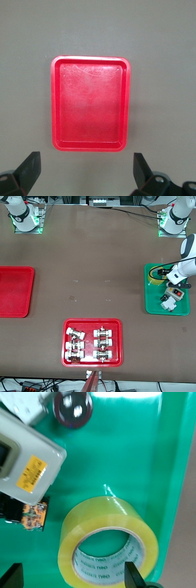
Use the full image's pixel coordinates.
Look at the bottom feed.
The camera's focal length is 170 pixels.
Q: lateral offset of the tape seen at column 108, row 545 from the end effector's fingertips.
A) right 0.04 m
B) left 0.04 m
A
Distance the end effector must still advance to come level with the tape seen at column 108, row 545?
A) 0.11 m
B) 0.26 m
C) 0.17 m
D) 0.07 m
D
